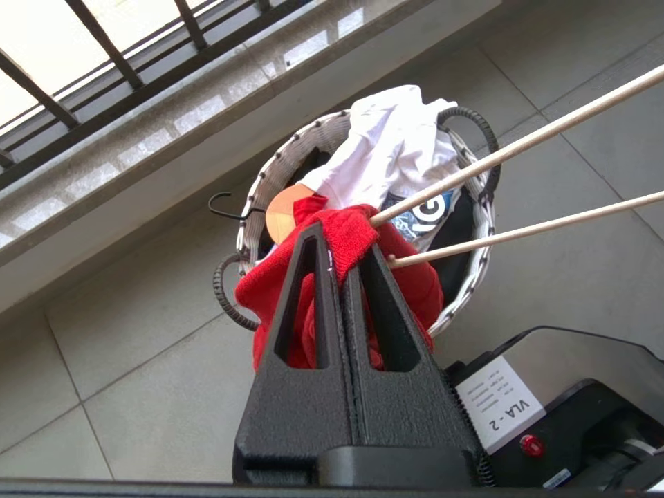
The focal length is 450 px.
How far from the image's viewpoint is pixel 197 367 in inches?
37.17

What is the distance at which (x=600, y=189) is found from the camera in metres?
1.00

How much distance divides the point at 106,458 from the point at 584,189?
45.94 inches

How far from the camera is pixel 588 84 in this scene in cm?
106.8

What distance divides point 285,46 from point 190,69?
177 mm

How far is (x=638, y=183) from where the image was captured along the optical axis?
998 millimetres

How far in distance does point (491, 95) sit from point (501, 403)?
28.50 inches

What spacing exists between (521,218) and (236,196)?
63.0cm

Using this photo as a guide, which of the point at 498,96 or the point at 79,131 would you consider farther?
the point at 498,96

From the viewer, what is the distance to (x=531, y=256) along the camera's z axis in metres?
0.97

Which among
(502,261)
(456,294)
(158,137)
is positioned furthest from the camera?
(502,261)

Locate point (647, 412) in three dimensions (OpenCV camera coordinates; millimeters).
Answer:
(430, 225, 646)

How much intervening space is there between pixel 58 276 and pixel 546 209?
41.90 inches

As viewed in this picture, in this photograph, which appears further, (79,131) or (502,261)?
(502,261)

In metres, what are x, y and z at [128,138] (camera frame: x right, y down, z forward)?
(-0.368, -0.200, 0.783)

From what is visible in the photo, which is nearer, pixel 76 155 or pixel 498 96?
pixel 76 155

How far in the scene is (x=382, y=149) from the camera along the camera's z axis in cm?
66.1

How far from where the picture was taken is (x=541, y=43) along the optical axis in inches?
43.44

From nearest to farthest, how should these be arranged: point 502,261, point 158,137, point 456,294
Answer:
point 456,294 < point 158,137 < point 502,261

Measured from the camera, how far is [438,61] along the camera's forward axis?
109.8cm

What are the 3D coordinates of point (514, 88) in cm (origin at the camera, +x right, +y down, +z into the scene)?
(42.0, -37.1, 107.6)

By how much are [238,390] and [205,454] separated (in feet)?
0.47

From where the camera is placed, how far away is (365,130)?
66.4 cm
